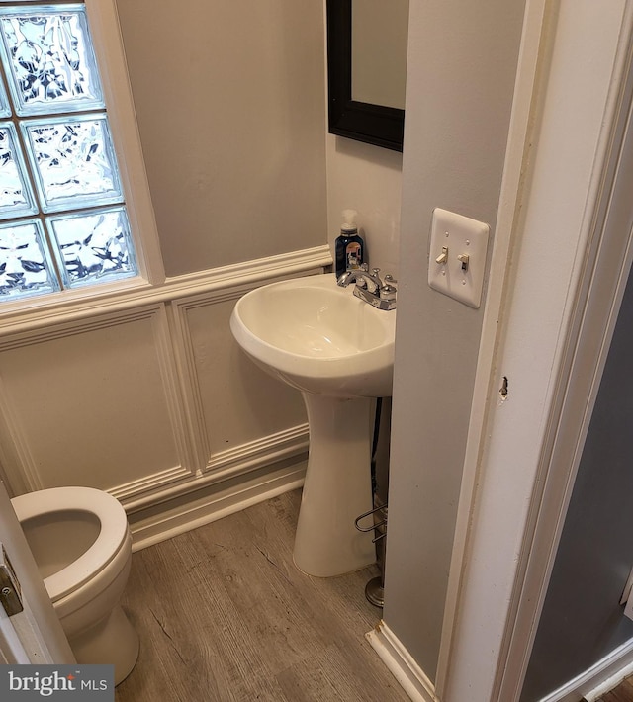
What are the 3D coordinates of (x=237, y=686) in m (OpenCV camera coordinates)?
(-0.19, 0.81, 1.38)

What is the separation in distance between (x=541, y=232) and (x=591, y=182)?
0.29 ft

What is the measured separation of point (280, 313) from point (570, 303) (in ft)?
3.07

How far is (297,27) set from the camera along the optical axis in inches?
56.1

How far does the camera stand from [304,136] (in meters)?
1.55

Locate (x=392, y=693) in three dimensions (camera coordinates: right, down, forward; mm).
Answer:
(178, 807, 1355)

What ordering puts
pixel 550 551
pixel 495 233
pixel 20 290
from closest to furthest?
pixel 495 233 → pixel 550 551 → pixel 20 290

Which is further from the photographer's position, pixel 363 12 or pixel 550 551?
pixel 363 12

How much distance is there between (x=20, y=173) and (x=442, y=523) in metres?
1.22

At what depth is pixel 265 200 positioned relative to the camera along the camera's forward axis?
1570 millimetres

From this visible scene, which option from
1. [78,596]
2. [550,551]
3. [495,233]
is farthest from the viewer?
[78,596]

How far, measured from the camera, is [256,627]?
1.51 metres

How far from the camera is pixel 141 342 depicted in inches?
61.0

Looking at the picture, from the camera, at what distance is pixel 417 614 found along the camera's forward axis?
125 cm

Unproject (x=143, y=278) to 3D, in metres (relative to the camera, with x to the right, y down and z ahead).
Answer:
(-0.46, -0.19, 1.52)

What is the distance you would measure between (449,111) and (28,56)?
101 centimetres

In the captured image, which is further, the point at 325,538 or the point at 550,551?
the point at 325,538

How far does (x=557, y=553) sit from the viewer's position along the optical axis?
0.96 metres

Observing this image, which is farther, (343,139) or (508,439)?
(343,139)

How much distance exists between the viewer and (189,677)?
1.40 meters

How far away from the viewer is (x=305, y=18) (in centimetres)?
142

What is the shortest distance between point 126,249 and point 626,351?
1.22 m

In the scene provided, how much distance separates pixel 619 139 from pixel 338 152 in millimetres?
1033
